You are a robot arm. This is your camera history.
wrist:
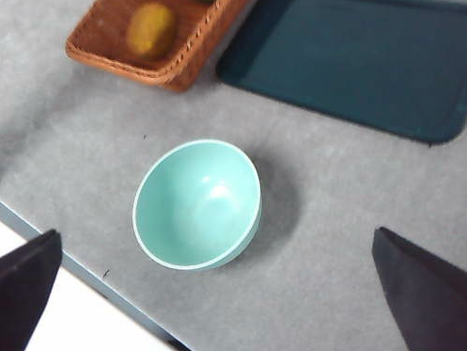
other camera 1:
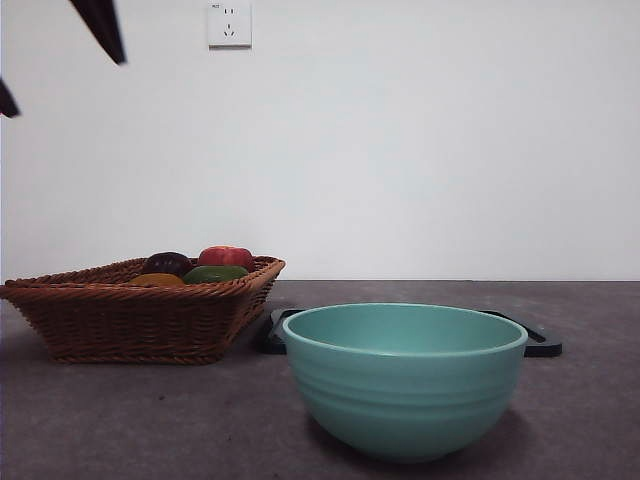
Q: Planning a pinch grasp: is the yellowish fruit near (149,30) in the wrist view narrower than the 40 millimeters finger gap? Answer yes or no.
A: No.
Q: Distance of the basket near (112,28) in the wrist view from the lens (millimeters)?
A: Around 576 millimeters.
